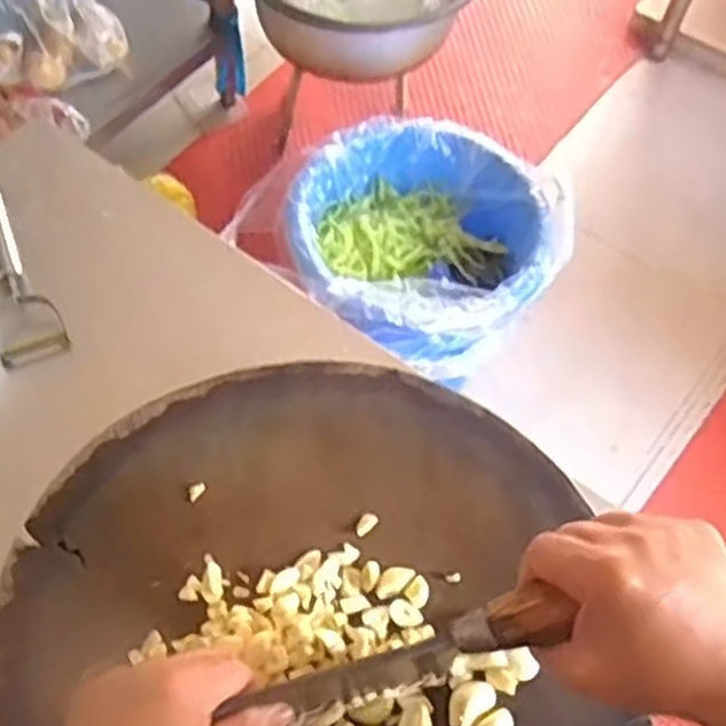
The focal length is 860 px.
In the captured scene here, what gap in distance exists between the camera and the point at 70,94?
1660 millimetres

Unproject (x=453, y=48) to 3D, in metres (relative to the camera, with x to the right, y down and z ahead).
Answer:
(0.203, -0.725, 2.140)

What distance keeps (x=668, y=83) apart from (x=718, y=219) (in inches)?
13.37

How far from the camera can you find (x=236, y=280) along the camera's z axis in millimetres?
695

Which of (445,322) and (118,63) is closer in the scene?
(445,322)

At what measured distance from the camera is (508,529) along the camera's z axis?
0.543 meters

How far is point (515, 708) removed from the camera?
0.494 meters

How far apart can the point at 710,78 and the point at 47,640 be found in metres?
2.017

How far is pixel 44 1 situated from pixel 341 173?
650mm

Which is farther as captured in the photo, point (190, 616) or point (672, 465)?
point (672, 465)

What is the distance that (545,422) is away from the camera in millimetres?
1632

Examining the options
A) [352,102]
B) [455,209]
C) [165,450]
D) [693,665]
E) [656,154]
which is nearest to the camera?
[693,665]

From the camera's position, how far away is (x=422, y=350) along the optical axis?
1.297 m

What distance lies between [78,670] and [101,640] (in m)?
0.022

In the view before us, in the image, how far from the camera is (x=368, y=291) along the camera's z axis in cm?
123.7

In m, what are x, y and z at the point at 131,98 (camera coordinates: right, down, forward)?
(-0.468, -0.525, 1.754)

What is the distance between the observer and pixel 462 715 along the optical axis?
481mm

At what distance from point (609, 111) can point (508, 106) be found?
0.300 m

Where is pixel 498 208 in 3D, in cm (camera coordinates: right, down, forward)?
(21.1, -24.1, 144.1)

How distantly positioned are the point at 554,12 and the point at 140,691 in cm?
223.3

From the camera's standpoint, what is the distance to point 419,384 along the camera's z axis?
0.590 m

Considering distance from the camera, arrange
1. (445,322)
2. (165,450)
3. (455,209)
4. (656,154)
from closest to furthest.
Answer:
(165,450) < (445,322) < (455,209) < (656,154)

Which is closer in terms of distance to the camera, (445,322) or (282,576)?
(282,576)
